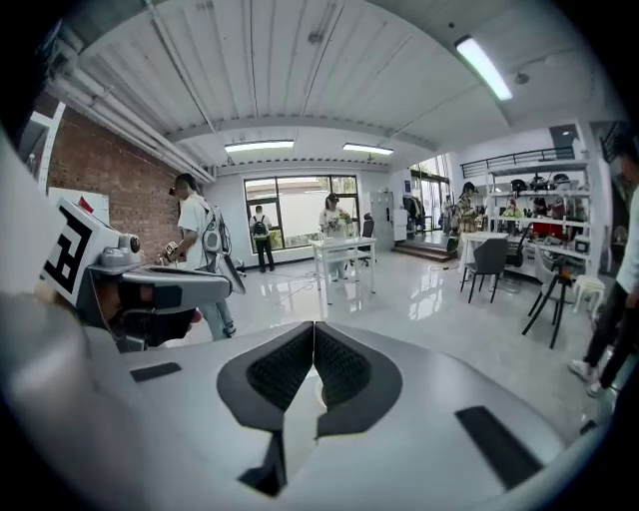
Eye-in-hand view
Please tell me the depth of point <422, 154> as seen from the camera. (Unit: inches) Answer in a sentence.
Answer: The camera sees point <422, 154> at a depth of 125.0in.
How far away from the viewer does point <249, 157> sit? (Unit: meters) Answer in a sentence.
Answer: From where the picture was taken, point <249, 157> is about 3.185m away.
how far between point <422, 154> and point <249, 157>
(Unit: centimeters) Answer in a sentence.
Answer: Measured point to point, point <422, 154> and point <249, 157> are 453.7cm apart.
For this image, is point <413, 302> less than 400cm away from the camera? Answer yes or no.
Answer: Yes
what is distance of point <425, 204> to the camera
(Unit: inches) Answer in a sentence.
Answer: From where the picture was taken, point <425, 204> is about 185.5in away.
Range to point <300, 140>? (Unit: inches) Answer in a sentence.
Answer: From the lens, point <300, 140> is about 109.7in away.
